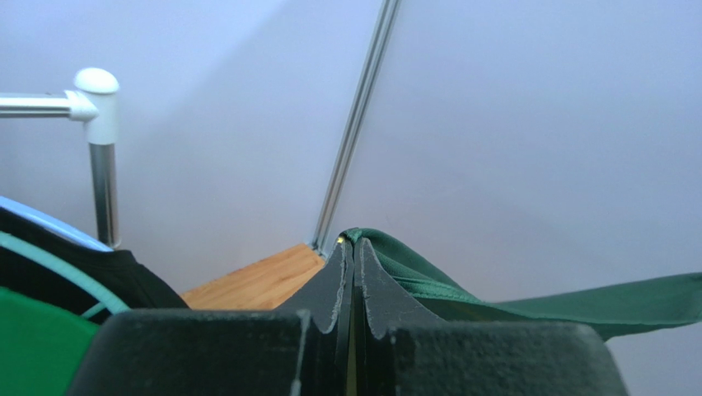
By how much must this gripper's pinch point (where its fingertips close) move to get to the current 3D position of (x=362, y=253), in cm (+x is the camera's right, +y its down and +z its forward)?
(0.3, 0.0, -2.7)

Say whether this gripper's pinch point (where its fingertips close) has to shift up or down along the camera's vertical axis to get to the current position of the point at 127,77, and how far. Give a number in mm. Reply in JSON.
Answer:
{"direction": "up", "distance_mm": 195}

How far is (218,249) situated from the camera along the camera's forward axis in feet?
2.734

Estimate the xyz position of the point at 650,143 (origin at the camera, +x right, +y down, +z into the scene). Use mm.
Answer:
(481, -95, 576)

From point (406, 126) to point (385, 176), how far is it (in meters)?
0.145

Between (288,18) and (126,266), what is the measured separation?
0.523 metres

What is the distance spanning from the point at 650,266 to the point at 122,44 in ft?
2.963

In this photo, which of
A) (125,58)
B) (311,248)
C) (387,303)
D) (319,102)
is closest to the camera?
(387,303)

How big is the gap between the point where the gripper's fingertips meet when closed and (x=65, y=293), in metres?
0.300

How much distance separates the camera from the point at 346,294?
0.291 feet

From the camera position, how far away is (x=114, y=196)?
14.78 inches

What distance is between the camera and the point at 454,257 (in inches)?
33.80

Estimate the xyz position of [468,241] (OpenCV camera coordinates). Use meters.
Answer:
(0.260, 0.093, 0.827)

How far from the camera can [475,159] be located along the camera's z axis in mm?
775

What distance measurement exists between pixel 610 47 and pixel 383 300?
706mm

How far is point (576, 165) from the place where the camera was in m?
0.653

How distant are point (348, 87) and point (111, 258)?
0.685m

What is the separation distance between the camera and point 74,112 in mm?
310

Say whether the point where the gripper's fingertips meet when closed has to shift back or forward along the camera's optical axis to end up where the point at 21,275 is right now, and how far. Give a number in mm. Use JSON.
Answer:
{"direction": "forward", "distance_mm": 145}

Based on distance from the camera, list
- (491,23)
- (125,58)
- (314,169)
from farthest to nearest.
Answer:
(314,169), (491,23), (125,58)

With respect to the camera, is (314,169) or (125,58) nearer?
(125,58)

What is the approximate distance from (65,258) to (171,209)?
400 millimetres

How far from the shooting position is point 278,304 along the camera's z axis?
0.876 metres

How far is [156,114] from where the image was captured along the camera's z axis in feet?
1.839

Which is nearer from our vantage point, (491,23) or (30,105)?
(30,105)

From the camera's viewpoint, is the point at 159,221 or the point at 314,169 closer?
the point at 159,221

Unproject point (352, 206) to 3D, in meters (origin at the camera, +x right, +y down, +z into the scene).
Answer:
(-0.013, 0.015, 1.036)
